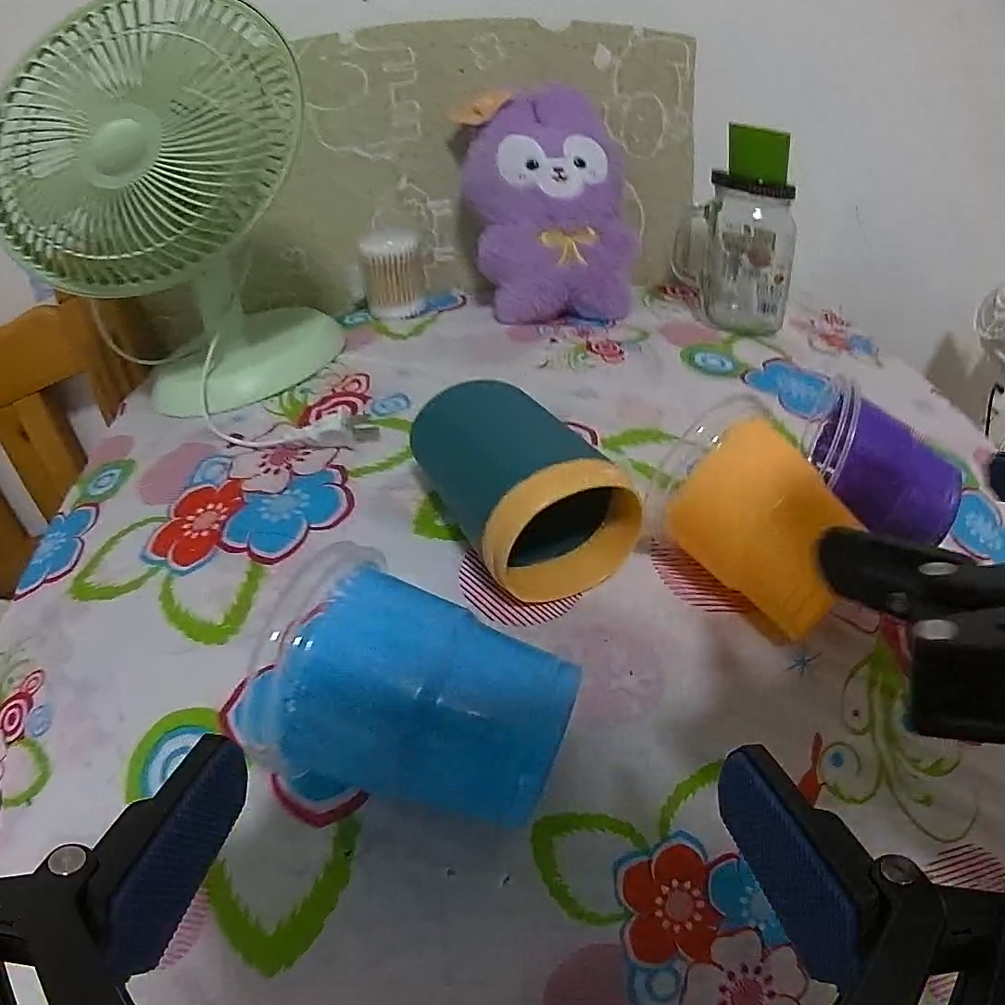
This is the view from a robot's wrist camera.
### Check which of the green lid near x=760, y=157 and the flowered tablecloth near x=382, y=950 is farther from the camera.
the green lid

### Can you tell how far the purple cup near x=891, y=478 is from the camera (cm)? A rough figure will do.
about 21 cm

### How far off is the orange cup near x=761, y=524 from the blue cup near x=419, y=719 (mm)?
about 141 mm

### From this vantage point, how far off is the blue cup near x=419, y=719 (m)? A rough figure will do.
about 0.14 m

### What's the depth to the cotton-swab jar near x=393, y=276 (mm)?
about 450 mm

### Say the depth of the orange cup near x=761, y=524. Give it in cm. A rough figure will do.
about 19 cm

